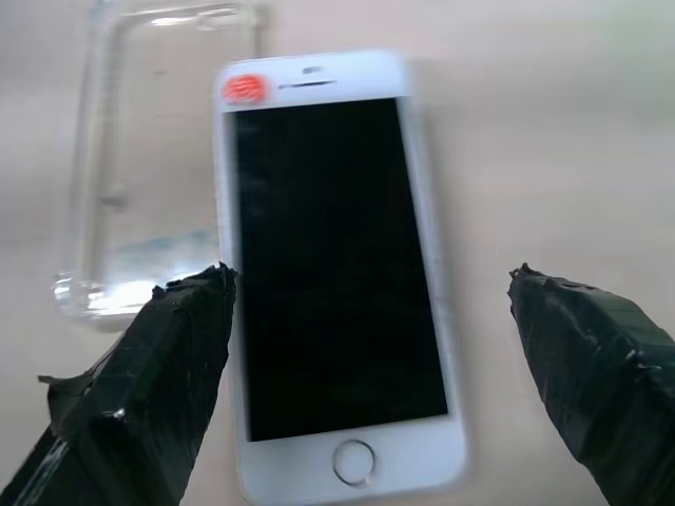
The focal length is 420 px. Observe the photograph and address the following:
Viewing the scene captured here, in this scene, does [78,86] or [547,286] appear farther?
[78,86]

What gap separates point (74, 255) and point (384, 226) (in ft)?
0.30

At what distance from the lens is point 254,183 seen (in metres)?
0.12

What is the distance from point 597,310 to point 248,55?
0.13 metres

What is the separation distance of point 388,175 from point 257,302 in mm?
51

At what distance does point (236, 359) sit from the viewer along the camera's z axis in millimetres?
102

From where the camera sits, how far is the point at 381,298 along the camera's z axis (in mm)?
109

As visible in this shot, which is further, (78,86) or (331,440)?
(78,86)

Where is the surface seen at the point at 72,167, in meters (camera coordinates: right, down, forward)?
(-0.084, -0.028, 0.133)

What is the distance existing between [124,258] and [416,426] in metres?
0.09

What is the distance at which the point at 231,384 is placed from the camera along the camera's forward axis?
0.336 ft

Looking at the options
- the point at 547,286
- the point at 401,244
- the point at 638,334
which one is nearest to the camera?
the point at 638,334

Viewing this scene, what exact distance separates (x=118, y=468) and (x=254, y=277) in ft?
0.19

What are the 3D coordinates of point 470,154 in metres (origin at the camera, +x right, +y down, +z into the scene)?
(0.043, -0.031, 0.129)

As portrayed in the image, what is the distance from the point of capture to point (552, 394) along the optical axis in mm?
79

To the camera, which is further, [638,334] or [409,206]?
[409,206]

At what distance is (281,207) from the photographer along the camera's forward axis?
11.5 centimetres

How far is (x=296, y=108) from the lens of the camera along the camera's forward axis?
12.4 cm

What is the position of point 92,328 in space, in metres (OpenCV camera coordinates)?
(-0.067, 0.021, 0.116)

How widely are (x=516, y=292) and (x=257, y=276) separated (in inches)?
2.47

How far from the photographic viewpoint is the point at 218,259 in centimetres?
12.2

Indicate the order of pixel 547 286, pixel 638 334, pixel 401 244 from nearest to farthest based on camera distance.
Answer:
pixel 638 334 < pixel 547 286 < pixel 401 244

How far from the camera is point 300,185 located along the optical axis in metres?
0.12
